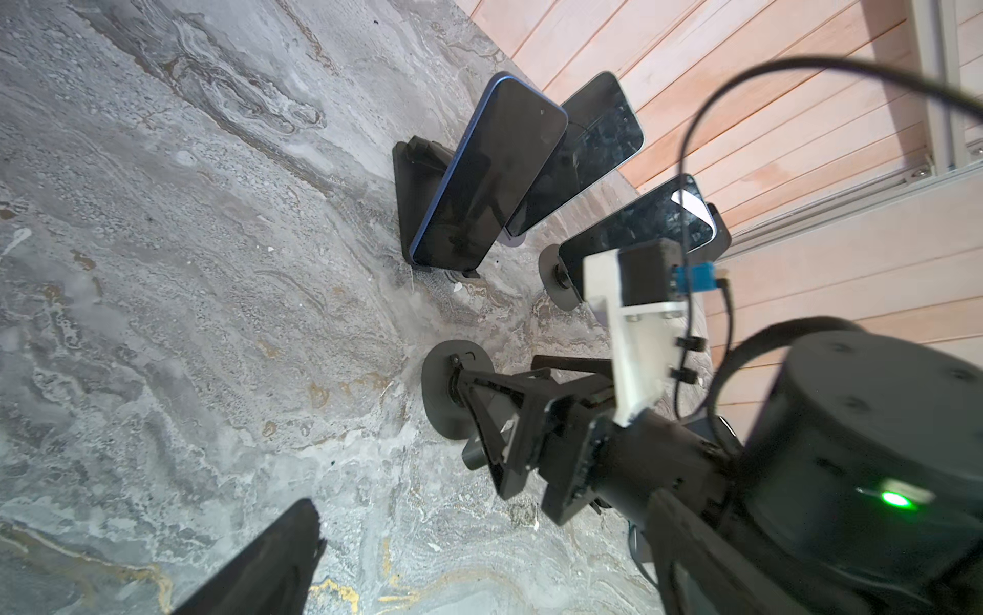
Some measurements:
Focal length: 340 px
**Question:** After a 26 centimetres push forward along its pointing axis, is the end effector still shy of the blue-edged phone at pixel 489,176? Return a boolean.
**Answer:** false

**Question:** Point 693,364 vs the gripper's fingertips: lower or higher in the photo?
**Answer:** higher

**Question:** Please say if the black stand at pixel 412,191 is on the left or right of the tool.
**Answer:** left

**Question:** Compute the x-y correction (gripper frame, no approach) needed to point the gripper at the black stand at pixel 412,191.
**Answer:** left by 6.2 centimetres; up by 4.1 centimetres

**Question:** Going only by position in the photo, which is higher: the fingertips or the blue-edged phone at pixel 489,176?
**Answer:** the blue-edged phone at pixel 489,176

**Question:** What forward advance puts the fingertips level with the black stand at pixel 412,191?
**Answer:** 28.3 centimetres

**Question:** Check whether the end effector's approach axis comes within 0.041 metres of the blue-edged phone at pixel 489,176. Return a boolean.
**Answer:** false

